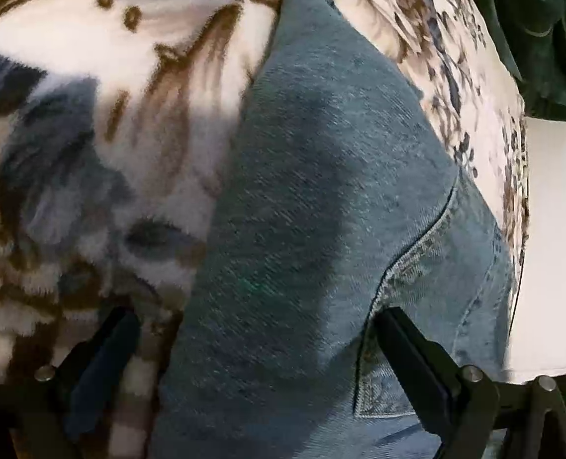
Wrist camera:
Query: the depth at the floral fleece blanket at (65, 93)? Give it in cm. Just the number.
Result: 6.8
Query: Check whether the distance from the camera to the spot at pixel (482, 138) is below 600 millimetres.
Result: yes
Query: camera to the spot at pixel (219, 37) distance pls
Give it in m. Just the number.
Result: 0.099
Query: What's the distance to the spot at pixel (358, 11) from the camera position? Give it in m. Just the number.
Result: 0.152
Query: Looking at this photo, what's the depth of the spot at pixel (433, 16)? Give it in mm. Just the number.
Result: 233
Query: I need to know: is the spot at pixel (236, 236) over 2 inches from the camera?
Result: yes
